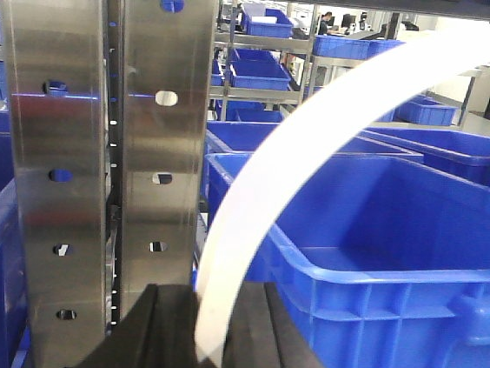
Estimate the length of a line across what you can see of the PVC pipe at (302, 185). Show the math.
True size ≈ 7.3 cm
Edges: (199, 301), (439, 32)
Size in pixels = √((439 - 199)² + (301 - 32)²) = 361 px
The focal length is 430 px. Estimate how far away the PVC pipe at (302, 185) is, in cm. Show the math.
Depth = focal length × true size / size in pixels = 430 × 7.3 / 361 = 8.7 cm
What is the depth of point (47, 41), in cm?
21.2
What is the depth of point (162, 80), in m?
0.232
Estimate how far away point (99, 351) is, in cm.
8.4
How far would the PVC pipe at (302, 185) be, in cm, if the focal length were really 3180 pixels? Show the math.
Depth = focal length × true size / size in pixels = 3180 × 7.3 / 361 = 64.3 cm
